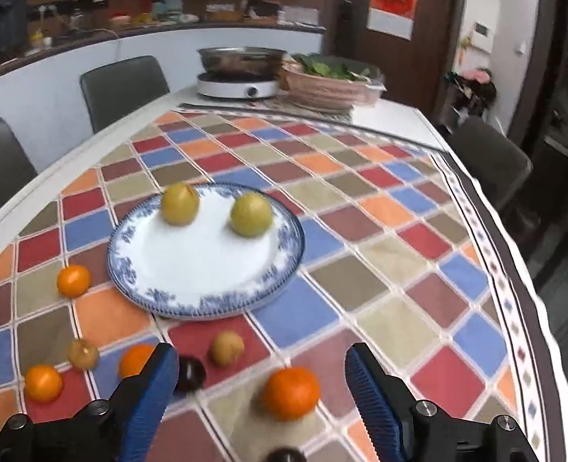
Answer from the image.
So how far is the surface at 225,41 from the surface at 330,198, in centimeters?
180.6 cm.
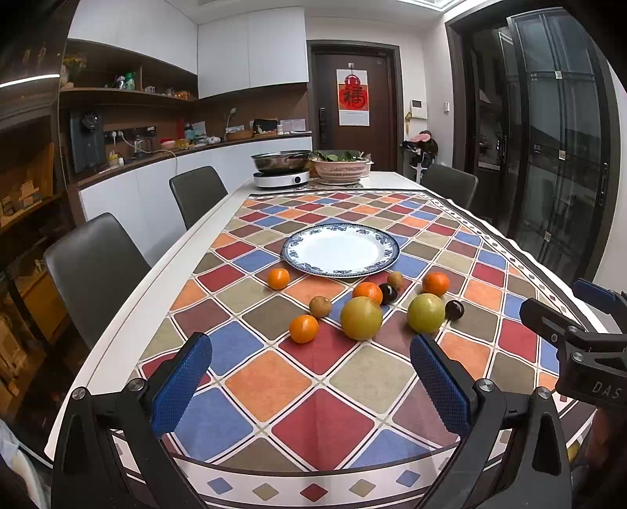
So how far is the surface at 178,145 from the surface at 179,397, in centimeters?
226.4 cm.
